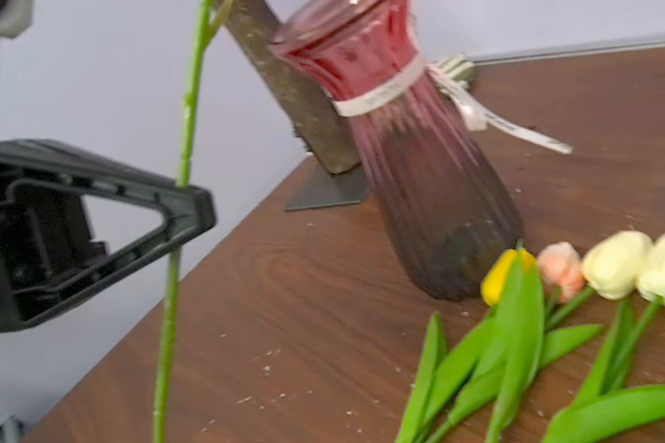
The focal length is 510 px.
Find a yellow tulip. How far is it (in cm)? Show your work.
Pixel: (494, 284)
Edge pixels: (481, 295), (527, 252)
Size in the image = sqrt((527 - 481)^2 + (295 - 252)^2) = 63 px
Actual size ≈ 4.4 cm
Distance = focal length * actual size / size in the image = 510 * 4.4 / 63 = 35.6 cm
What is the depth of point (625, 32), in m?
0.575
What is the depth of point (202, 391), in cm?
52.3
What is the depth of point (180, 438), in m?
0.489
